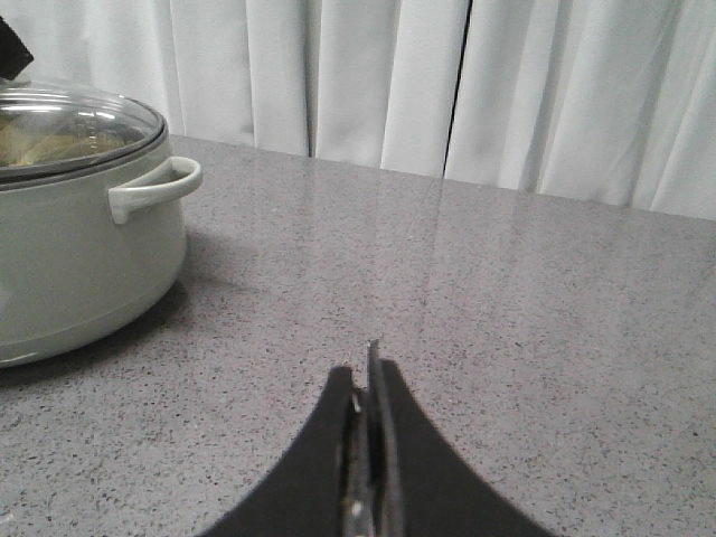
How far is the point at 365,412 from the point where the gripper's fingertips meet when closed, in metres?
0.021

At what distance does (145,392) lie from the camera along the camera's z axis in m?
0.361

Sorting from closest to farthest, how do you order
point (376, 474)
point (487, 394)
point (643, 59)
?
point (376, 474) < point (487, 394) < point (643, 59)

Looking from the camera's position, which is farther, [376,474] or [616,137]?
[616,137]

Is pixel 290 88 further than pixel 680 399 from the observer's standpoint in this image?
Yes

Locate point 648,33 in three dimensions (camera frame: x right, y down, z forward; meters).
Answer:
(0.327, -0.248, 0.618)

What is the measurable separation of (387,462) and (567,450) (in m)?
0.306

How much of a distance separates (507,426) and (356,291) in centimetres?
18.0

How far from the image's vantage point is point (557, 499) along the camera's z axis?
0.309 metres

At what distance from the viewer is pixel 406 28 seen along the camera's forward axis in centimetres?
69.0

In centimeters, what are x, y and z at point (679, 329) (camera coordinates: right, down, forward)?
(27.3, 6.2, 46.8)

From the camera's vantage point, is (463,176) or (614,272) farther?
(463,176)

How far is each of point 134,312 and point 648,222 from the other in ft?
1.929

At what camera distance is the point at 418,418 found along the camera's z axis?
0.089m

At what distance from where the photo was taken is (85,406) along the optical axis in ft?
1.137

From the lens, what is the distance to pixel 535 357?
1.378 ft

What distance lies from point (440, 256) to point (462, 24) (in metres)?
0.309

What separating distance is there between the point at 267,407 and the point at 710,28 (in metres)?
0.616

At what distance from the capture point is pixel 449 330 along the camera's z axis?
44.3cm

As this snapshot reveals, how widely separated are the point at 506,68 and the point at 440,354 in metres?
0.420

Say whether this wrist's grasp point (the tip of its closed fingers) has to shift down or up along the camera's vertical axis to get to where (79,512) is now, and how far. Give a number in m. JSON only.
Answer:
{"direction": "down", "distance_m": 0.099}

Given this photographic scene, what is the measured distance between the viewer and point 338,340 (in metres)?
0.422

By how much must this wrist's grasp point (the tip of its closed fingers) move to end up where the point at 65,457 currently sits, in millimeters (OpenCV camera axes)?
(-166, 81, 196)

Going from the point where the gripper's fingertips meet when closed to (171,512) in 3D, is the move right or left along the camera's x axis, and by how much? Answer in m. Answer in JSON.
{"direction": "left", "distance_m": 0.097}

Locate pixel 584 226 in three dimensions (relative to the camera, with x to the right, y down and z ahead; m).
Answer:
(0.268, -0.034, 0.646)

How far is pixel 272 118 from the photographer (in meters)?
0.797

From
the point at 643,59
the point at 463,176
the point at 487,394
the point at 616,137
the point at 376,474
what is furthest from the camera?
the point at 463,176
